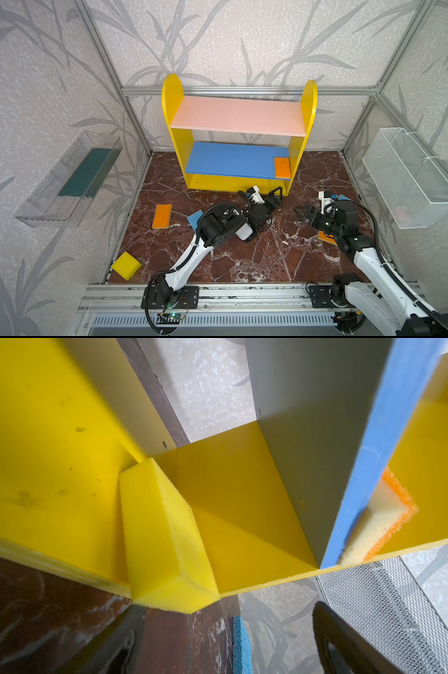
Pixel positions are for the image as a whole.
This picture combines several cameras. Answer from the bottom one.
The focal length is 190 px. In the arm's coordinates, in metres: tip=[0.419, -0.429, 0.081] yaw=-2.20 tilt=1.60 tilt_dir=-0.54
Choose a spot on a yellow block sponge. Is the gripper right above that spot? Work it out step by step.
Yellow block sponge: pixel (163, 535)
Spot straight below the gripper: (120, 641)
Gap right in the picture ≈ -0.039 m, ignoring height (the point only appears right of the landing spot because of the viewpoint)
Gap up in the picture ≈ 0.021 m
Picture right, in the arm's axes = (cos(yaw), sin(yaw)) = (cos(-2.20), sin(-2.20)) = (-0.589, -0.808)
Picture up, in the arm's axes = (-sin(yaw), cos(yaw)) = (0.808, -0.589)
Move = gap right × picture right + gap up × picture up = -0.039 × (-0.589, -0.808) + 0.021 × (0.808, -0.589) = (0.040, 0.019) m
Goal = tip + move = (0.419, -0.429) + (0.040, 0.019) = (0.459, -0.410) m
Distance to move = √(0.040² + 0.019²) = 0.044 m
Lined up (within 0.02 m)? 0.044 ≥ 0.02, so no
